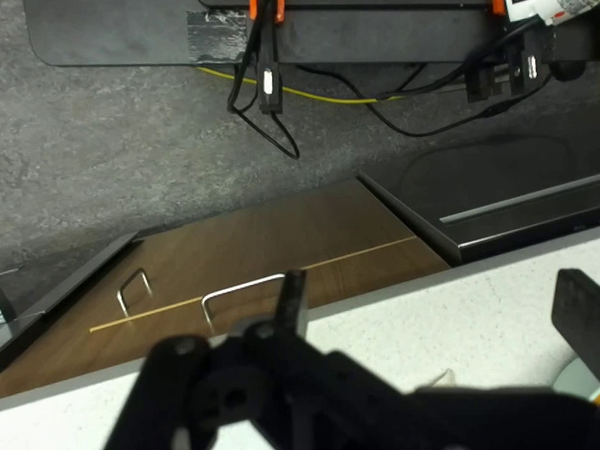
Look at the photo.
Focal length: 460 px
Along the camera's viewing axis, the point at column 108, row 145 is 124.1 cm out.
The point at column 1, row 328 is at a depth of 68.4 cm.
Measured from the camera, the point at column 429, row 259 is 52.0 cm away.
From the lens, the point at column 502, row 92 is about 43.8 cm away.
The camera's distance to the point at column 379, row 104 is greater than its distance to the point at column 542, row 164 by 51.3 cm.
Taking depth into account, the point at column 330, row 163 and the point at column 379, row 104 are 20.8 cm apart.
